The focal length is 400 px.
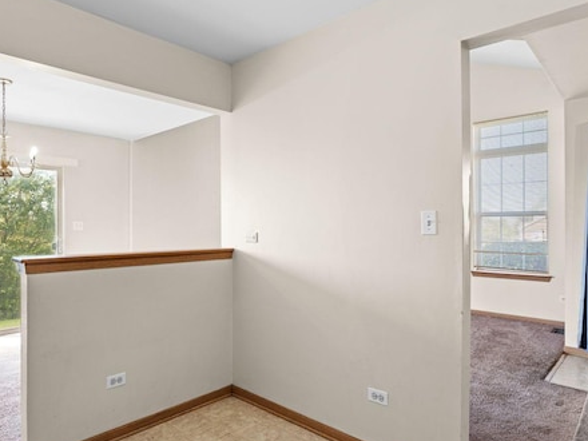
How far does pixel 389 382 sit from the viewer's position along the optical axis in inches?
89.0

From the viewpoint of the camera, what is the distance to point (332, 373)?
8.25ft

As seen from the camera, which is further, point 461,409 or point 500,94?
point 500,94

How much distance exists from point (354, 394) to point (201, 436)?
1008 millimetres

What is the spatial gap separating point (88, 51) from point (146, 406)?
2.30m

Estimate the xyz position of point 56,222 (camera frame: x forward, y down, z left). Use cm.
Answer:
(510, 3, 320)

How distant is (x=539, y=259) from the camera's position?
17.9 feet

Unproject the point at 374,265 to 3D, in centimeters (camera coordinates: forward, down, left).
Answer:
(234, 26, -46)

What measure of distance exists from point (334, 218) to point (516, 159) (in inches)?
164

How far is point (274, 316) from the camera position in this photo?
9.39 ft

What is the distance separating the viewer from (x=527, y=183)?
18.1 ft

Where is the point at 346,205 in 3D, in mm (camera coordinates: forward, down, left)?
(2467, -92, -317)

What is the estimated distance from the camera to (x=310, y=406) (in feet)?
8.57

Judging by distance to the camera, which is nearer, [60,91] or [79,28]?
[79,28]

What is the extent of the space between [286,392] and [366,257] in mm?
1166

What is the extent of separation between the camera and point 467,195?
2085 mm

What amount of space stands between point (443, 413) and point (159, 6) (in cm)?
276

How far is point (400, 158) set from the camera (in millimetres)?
2248

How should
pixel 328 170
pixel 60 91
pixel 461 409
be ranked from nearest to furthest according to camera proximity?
pixel 461 409, pixel 328 170, pixel 60 91

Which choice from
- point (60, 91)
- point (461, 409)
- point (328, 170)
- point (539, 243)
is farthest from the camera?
point (539, 243)

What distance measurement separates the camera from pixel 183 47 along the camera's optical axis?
9.45 feet

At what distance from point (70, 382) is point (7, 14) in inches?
80.9

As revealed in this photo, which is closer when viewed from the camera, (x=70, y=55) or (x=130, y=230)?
(x=70, y=55)
